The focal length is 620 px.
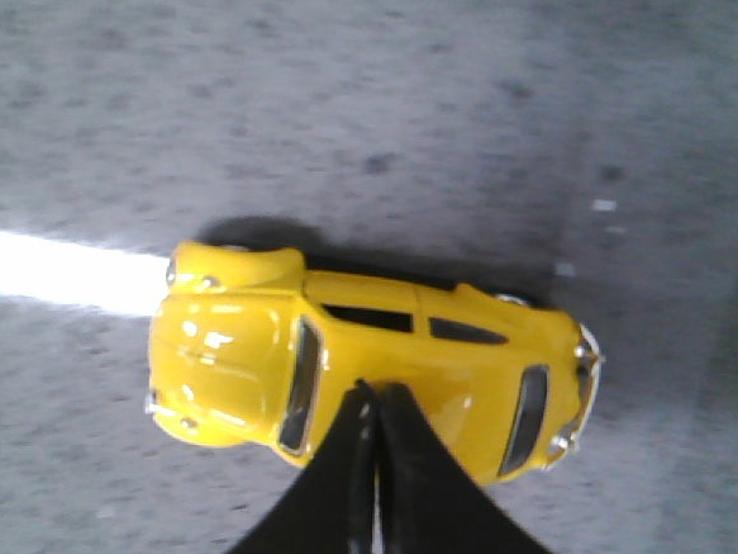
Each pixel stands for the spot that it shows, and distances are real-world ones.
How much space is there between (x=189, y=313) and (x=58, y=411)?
63 mm

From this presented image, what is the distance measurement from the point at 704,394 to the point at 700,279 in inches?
1.30

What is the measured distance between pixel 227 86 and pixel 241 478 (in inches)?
4.03

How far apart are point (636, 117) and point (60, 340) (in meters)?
0.156

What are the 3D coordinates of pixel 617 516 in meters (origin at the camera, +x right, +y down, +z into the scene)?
(0.071, 0.068, 0.178)

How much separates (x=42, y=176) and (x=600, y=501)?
0.171 metres

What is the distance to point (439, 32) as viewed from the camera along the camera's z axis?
0.487ft

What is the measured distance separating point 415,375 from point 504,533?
52 millimetres

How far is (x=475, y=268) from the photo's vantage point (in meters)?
0.161

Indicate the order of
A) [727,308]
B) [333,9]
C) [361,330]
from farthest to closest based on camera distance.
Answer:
[727,308]
[333,9]
[361,330]

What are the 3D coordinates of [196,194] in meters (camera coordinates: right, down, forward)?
(-0.043, -0.020, 0.154)

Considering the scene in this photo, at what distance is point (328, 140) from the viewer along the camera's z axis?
0.153m

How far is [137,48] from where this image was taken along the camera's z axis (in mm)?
146

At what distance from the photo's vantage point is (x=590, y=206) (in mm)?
159

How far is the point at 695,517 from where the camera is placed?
0.180 metres

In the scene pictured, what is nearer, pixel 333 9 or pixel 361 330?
pixel 361 330

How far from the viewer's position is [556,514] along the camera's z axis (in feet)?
0.582

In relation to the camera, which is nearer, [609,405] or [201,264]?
[201,264]

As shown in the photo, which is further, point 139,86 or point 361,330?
point 139,86

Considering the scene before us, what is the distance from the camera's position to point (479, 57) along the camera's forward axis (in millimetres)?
150

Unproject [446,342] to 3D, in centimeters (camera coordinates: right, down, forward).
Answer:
(1.6, 1.3, 12.4)

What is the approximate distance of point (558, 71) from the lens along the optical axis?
0.498ft

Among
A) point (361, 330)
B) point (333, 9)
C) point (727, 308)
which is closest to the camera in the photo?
point (361, 330)
